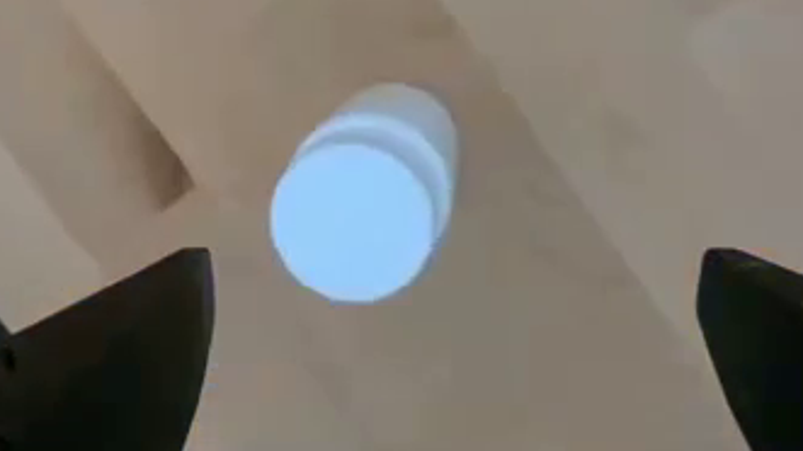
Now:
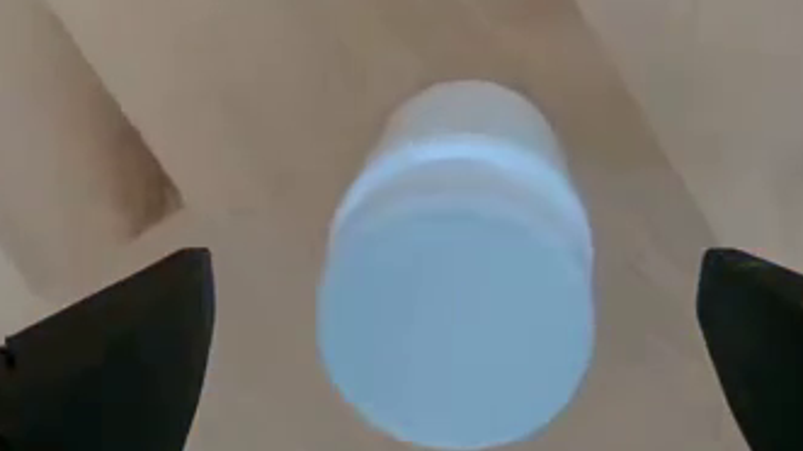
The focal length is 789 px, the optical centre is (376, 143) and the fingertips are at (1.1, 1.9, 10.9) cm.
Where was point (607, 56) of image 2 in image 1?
[483, 61]
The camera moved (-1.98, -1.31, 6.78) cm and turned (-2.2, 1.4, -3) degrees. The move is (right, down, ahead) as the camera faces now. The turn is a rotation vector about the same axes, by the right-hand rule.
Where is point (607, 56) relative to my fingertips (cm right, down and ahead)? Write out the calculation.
Match in image 1: (483, 61)
Lens distortion: small
Corrected for the turn = (483, 61) rotated by (2.2, -1.4, 3) degrees = (469, 36)
Parallax in x = 469 − 607 = -138 px
Pixels from centre = 469 − 376 = 93 px
Depth = (focal length × move right − pixels from centre × move ahead) / parallax = (789 × (-1.98) − 93 × 6.78) / (-138) = (-1562.22 − 630.54) / (-138) = -2192.76 / (-138) = 15.9 cm
Right of the camera = (x − centre x) × depth / focal length = (607 − 376) × 15.9 / 789 = 4.7 cm
Down from the camera = (y − centre y) × depth / focal length = (56 − 143) × 15.9 / 789 = -1.8 cm
From the fingertips = (right, down, depth) − fingertips = (4.7, -1.8, 15.9) − (1.1, 1.9, 10.9) = (3.6, -3.7, 5.0) cm
Between the fingers? no
